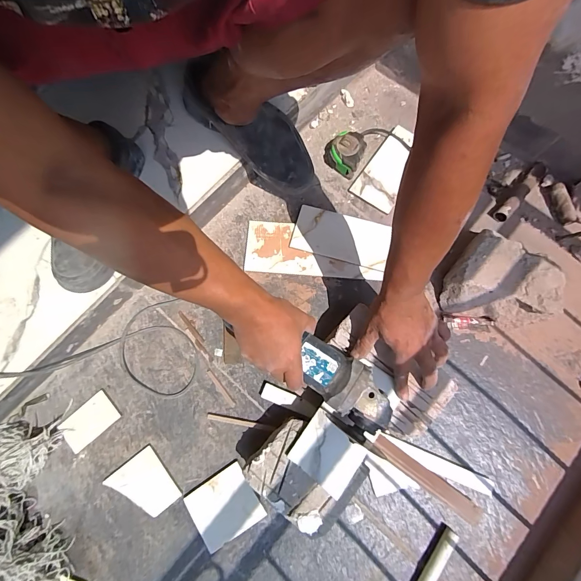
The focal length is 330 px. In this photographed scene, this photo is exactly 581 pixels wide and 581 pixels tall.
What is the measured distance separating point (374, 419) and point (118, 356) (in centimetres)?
45.3

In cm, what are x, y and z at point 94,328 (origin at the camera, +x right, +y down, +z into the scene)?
(-35.4, 6.9, 59.4)

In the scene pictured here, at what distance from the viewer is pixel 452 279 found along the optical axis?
0.57 metres

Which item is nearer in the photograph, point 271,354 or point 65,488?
point 271,354

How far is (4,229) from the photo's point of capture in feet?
1.90

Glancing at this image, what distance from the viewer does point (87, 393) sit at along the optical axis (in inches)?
22.85

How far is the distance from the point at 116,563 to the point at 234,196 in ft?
2.15

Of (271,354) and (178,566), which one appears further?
(178,566)

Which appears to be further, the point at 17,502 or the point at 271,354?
the point at 17,502

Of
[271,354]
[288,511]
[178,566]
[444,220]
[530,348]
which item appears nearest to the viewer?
[444,220]

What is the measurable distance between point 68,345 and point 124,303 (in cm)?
11.2

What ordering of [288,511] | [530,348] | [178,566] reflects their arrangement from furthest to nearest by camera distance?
[530,348] → [178,566] → [288,511]

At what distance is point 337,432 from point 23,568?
0.50m

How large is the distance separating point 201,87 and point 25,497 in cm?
72.4

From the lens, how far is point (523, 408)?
561 millimetres

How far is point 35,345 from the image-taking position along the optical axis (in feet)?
1.74

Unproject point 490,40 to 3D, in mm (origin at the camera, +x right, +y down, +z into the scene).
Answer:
(118, -148, 196)

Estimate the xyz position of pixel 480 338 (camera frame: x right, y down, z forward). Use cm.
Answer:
(33.9, 8.6, 59.0)

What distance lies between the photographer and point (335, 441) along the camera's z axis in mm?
477

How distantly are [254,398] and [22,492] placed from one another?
0.41 meters

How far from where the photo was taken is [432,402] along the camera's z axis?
49.7 cm

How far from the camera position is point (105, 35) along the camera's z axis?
0.35 m

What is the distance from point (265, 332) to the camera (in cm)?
41.3
